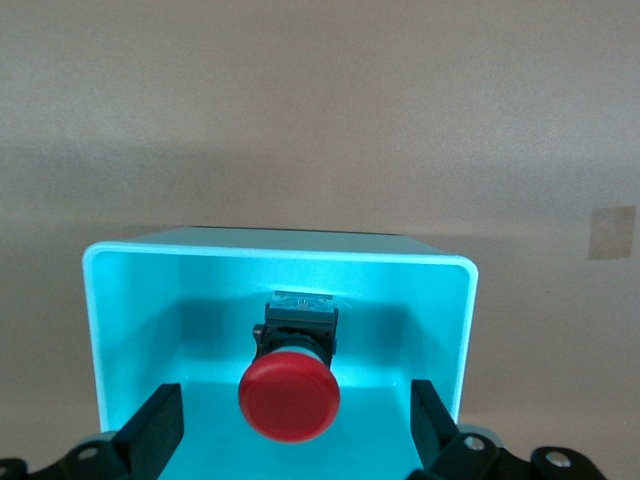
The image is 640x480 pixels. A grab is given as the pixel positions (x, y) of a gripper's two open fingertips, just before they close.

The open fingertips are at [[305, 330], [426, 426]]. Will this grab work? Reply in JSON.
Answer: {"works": false, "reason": "finger_hits_object"}

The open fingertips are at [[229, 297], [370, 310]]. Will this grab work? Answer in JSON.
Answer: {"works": false, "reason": "slips"}

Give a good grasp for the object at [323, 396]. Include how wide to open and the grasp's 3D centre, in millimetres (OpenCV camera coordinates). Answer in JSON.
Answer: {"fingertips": [[225, 356], [360, 370]], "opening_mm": 62, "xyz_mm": [-14, 55, 178]}

